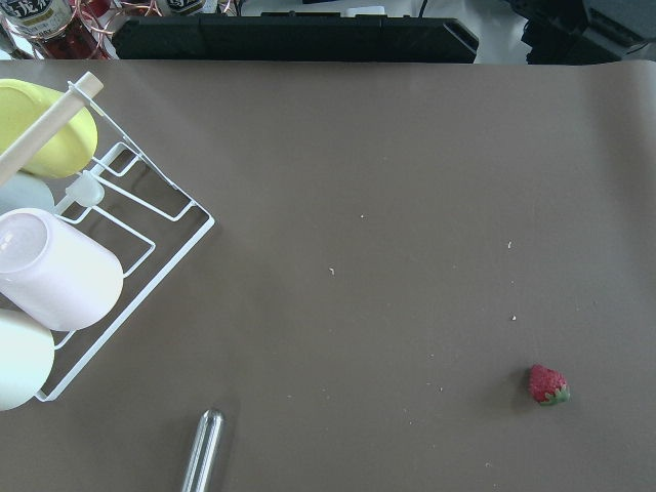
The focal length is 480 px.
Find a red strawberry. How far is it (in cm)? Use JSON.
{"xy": [547, 384], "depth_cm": 41.2}
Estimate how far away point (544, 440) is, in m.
0.43
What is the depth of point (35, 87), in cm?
35.3
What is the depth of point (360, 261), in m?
0.47
